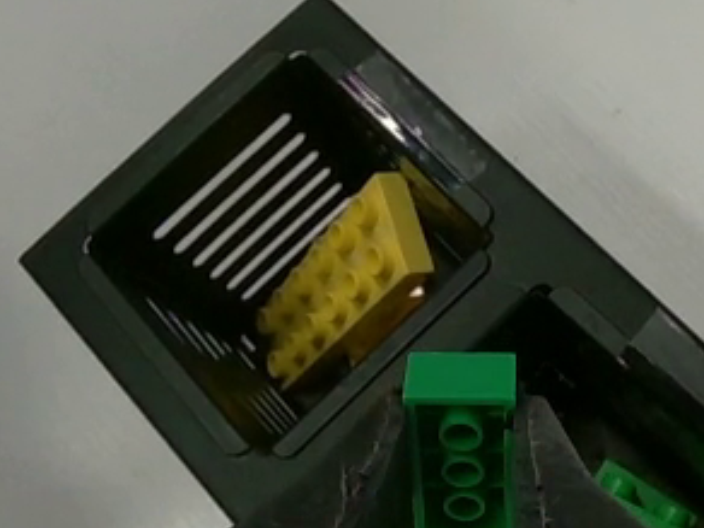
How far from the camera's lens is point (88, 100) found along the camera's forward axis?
432 millimetres

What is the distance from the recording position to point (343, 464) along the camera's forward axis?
11.2 centimetres

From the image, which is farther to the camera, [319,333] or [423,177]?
[319,333]

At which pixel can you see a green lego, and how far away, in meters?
(461, 449), 0.135 meters

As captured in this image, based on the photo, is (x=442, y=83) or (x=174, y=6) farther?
(x=174, y=6)

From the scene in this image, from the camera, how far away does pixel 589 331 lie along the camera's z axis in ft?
0.70

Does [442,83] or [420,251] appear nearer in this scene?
[420,251]

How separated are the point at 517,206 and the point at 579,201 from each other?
0.14 m

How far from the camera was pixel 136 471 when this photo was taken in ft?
1.23

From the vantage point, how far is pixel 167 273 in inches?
11.33

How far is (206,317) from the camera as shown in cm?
32.1

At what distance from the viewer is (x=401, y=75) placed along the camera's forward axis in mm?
246

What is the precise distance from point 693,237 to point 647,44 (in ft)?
0.27

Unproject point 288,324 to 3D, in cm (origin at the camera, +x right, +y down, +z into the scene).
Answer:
(-2.0, 2.0, 32.2)

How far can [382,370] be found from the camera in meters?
0.22

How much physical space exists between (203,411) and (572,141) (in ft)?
0.65

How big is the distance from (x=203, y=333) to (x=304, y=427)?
0.07m

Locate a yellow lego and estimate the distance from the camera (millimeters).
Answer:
(343, 276), 286 millimeters

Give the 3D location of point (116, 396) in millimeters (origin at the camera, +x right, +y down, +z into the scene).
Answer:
(-90, 52, 386)
